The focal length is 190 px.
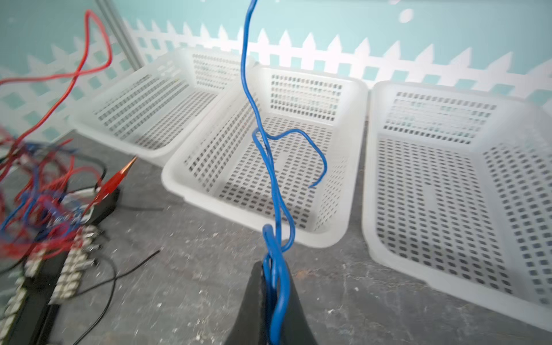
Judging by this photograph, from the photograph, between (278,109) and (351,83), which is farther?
(278,109)

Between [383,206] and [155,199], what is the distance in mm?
422

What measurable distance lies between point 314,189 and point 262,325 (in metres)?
0.313

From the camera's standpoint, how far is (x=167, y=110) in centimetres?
53.9

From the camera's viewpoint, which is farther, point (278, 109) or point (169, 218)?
point (278, 109)

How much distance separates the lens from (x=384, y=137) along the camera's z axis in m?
0.435

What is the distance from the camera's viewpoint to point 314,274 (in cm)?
28.4

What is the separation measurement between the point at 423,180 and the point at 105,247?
0.575 m

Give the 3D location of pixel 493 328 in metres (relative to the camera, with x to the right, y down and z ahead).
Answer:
(0.274, 0.189, 0.239)

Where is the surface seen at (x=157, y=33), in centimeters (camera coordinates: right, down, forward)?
(-35.5, -38.3, 60.5)

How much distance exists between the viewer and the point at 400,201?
338mm

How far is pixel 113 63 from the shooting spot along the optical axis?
2.141ft

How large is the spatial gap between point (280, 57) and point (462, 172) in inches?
18.06

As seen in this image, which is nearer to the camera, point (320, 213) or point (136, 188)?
point (320, 213)

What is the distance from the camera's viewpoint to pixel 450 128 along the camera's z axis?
389 mm

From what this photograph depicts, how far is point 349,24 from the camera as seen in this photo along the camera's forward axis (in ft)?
1.318

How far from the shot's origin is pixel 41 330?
25.5cm

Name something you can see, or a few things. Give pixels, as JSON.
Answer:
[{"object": "separate blue cable", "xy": [270, 167]}]
